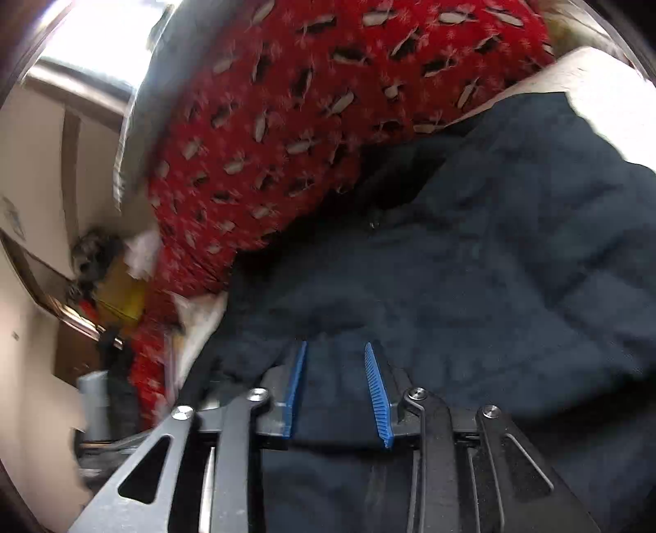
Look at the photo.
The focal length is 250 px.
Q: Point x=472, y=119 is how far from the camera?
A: In camera coordinates, point x=472, y=119 has a depth of 241 mm.
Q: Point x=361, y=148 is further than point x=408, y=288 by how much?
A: The range offset of point x=361, y=148 beyond point x=408, y=288 is 109 mm.
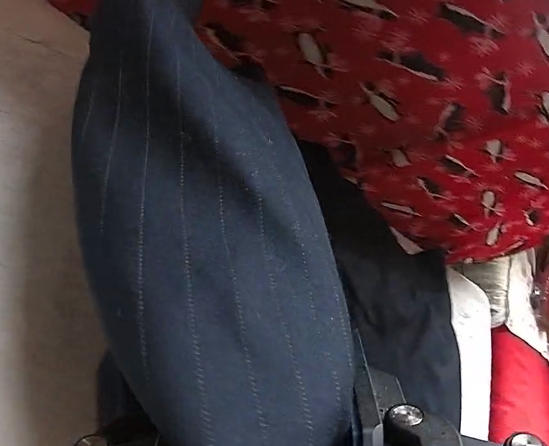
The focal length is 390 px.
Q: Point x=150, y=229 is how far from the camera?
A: In camera coordinates, point x=150, y=229 has a depth of 84 mm.
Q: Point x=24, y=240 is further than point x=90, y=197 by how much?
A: The range offset of point x=24, y=240 beyond point x=90, y=197 is 106 mm.
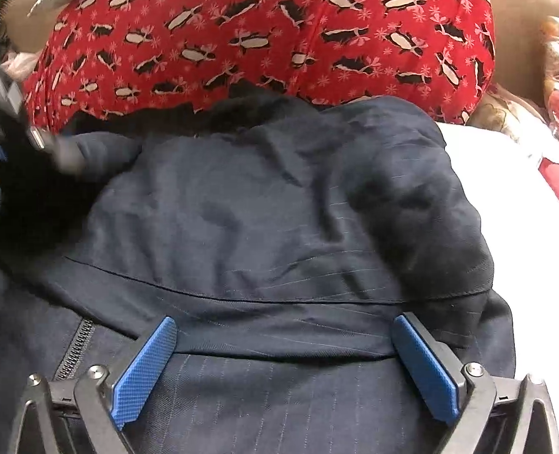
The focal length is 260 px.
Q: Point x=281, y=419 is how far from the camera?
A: In camera coordinates, point x=281, y=419 has a depth of 79 mm.
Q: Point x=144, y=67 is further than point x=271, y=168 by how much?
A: The range offset of point x=144, y=67 beyond point x=271, y=168 is 135 mm.
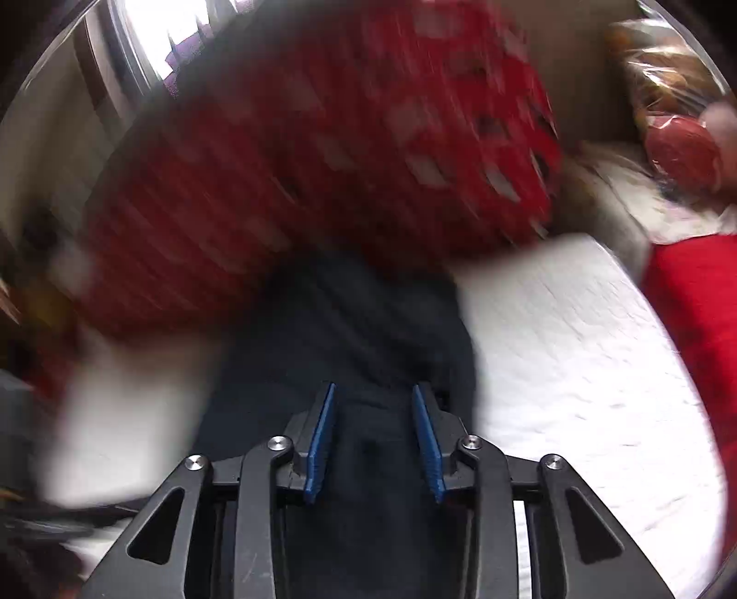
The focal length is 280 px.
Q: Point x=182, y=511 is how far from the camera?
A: In camera coordinates, point x=182, y=511 has a depth of 45 mm.
